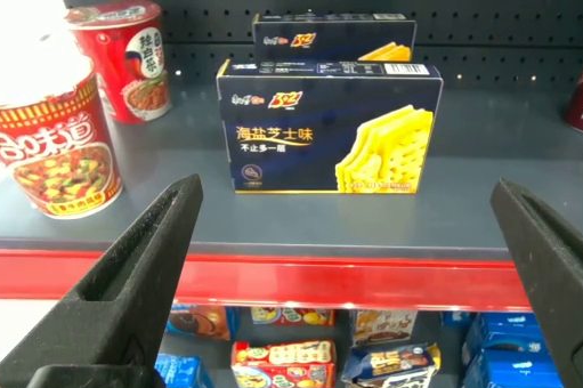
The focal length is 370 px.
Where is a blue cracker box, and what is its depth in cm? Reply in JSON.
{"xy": [329, 121], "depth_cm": 27.9}
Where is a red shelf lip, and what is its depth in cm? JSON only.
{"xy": [16, 274], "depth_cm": 28.4}
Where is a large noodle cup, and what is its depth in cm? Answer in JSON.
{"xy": [47, 136], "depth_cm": 24.5}
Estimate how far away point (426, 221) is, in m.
0.29
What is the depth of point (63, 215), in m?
0.29
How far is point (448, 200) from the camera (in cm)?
31.1
